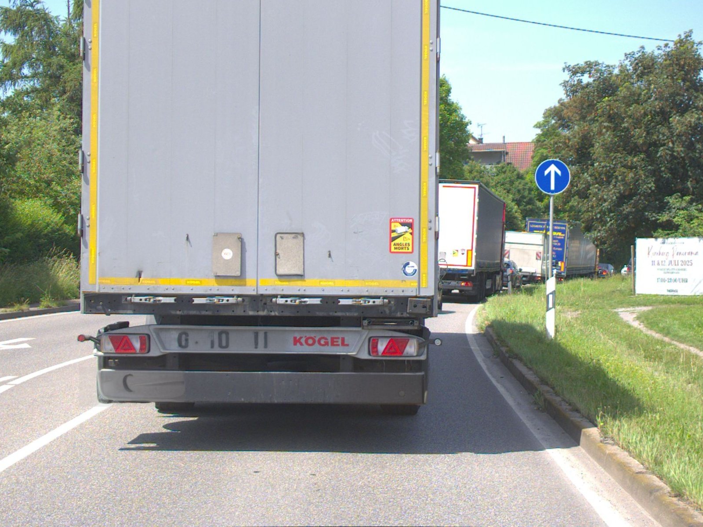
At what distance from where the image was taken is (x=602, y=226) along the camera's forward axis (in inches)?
2367

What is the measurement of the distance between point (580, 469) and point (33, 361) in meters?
10.1

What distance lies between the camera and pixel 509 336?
23.9 meters

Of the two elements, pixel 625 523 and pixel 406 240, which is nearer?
pixel 625 523

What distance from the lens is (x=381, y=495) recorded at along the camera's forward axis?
9190mm

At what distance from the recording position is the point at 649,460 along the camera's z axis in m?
9.52

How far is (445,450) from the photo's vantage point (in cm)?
1101

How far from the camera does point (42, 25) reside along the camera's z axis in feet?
182

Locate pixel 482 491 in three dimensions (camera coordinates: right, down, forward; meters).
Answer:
(0.81, 1.40, 9.34)

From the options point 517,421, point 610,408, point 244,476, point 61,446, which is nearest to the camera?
point 244,476

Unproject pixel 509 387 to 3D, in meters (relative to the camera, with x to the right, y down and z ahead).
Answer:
(1.72, 1.35, 16.46)

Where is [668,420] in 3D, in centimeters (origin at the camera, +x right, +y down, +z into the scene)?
(235, 116, 1121)

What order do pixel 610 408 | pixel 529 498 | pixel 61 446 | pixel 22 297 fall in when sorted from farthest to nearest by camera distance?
pixel 22 297
pixel 610 408
pixel 61 446
pixel 529 498

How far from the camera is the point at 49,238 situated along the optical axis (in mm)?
38143

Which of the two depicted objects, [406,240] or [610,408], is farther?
[610,408]

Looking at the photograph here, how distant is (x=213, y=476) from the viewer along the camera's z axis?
9805mm

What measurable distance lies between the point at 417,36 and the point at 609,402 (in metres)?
4.23

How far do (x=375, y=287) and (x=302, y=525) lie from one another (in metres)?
2.62

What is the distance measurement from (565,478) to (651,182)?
42125 millimetres

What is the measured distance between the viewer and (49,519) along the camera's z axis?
8.22 meters

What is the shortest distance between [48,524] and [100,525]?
28 centimetres

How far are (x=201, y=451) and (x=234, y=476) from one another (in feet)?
3.78
